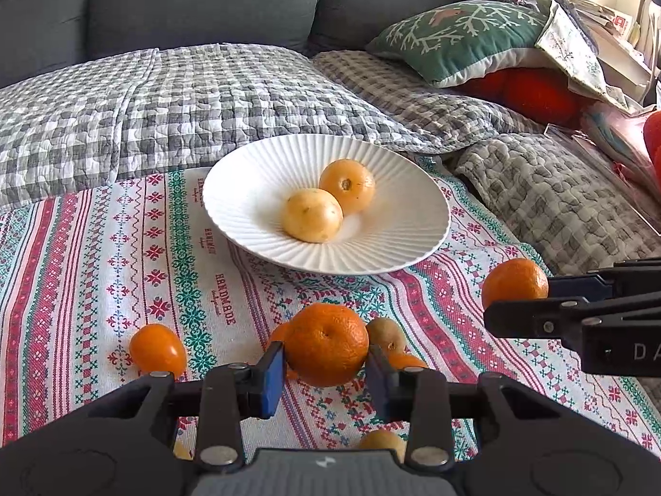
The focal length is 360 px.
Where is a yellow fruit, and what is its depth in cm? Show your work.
Pixel: (312, 217)
Edge pixels: (283, 208), (342, 222)
Apparent size = √((342 − 283)² + (222 − 208)²) = 61 px
Physical size ≈ 4.8 cm
Distance from the camera = focal length × physical size ÷ apparent size = 360 × 4.8 ÷ 61 = 28.3 cm
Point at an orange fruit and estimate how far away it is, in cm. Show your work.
Pixel: (326, 338)
Edge pixels: (285, 338), (367, 352)
Apparent size = √((367 − 285)² + (352 − 338)²) = 83 px
Physical size ≈ 3.3 cm
Distance from the camera = focal length × physical size ÷ apparent size = 360 × 3.3 ÷ 83 = 14.3 cm
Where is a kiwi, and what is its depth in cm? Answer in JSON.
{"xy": [385, 331], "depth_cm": 22.6}
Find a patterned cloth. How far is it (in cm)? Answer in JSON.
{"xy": [54, 284], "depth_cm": 23.3}
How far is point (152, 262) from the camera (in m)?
0.264
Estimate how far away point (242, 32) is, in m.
0.675
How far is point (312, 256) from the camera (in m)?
0.259
